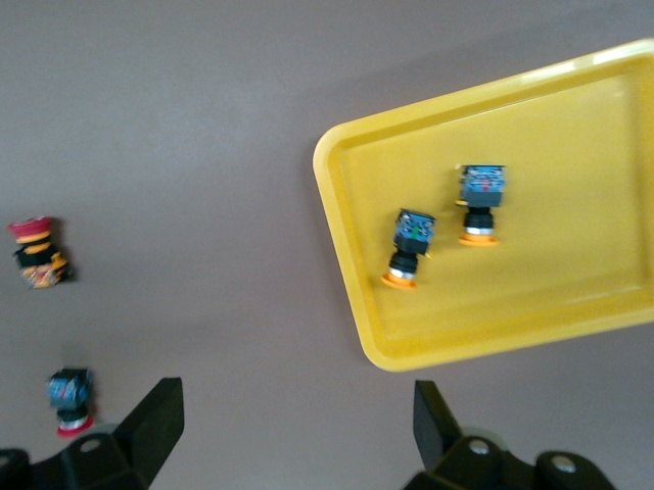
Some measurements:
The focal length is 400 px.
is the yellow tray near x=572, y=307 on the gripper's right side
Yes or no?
yes
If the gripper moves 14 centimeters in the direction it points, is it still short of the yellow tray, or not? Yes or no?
yes
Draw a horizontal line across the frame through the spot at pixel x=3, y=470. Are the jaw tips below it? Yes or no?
no
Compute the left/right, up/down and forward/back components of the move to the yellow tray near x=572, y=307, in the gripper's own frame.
right: 27.4 centimeters, down: 3.5 centimeters, forward: 25.1 centimeters
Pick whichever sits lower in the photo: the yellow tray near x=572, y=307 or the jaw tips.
the jaw tips
